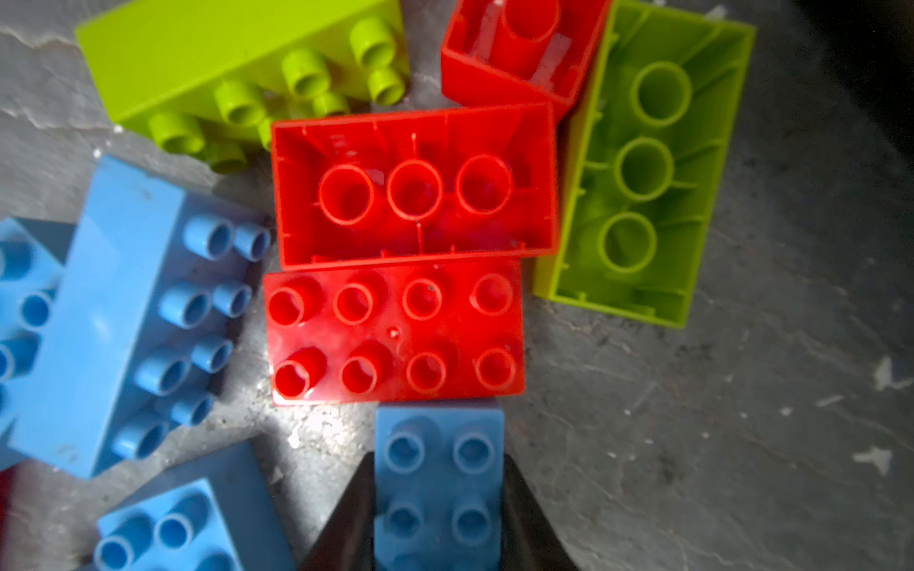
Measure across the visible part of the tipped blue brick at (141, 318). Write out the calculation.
Physical size: about 6.4 cm
Opposite edges: (82, 477), (189, 190)
Apparent size = sqrt((189 - 82)^2 + (477 - 190)^2) = 306 px
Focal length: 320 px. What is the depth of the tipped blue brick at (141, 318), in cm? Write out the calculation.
Depth = focal length * physical size / apparent size = 320 * 6.4 / 306 = 6.7 cm
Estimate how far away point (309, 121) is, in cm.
7.0
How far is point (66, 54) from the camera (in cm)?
9.6
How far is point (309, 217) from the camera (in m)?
0.080
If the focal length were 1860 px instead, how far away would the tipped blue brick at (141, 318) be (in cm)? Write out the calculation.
Depth = focal length * physical size / apparent size = 1860 * 6.4 / 306 = 38.9 cm
